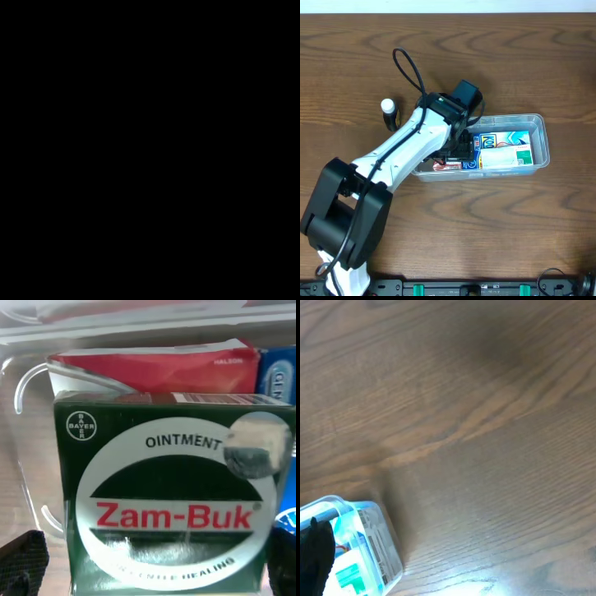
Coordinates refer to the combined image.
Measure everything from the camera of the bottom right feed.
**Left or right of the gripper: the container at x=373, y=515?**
left

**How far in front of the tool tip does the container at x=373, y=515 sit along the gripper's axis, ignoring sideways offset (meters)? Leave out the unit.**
0.204

